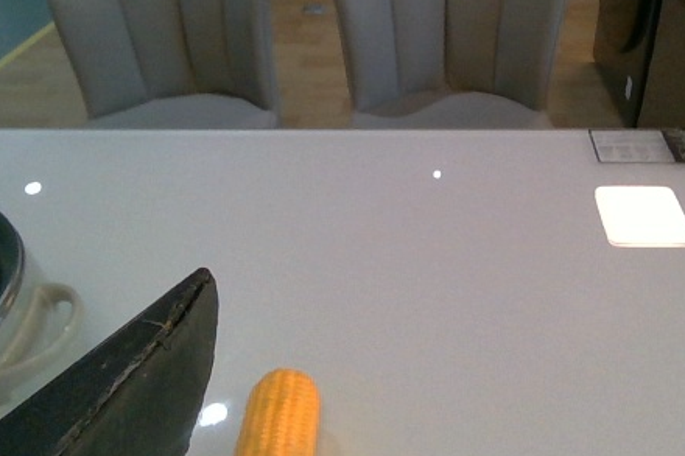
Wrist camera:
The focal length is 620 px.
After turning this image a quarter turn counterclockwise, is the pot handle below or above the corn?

below

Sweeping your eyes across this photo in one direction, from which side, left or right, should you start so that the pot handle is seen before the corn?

left

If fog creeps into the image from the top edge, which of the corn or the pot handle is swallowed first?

the pot handle

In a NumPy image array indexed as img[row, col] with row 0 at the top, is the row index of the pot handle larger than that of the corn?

no

